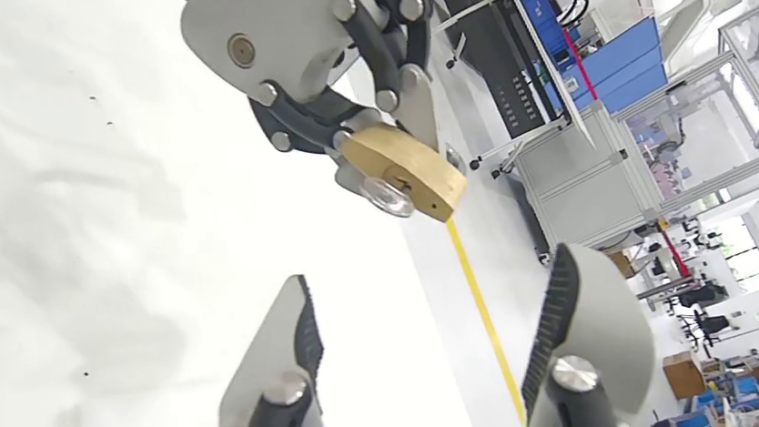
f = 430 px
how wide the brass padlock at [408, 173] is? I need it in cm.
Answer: 2.1 cm
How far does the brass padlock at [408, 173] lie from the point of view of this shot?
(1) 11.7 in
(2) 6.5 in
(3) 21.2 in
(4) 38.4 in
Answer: (2)
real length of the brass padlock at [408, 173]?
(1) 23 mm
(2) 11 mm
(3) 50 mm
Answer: (3)
